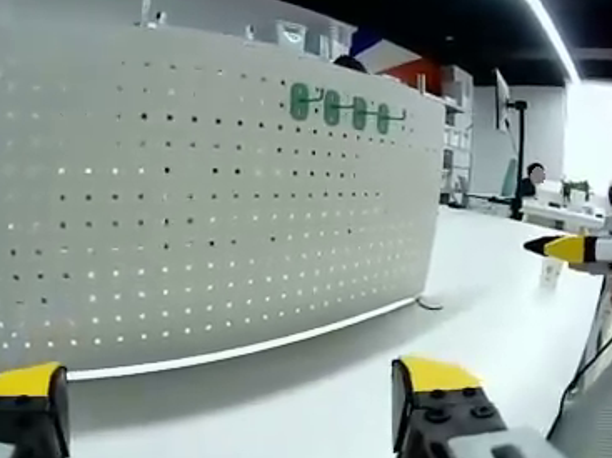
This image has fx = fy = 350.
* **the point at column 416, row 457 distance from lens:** 7.4 cm
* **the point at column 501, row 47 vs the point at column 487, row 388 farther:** the point at column 501, row 47
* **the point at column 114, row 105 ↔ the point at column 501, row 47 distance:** 515.0 cm
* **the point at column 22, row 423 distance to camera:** 5.6 cm
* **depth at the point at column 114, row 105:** 27.3 cm
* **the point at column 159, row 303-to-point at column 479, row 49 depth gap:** 362.1 cm
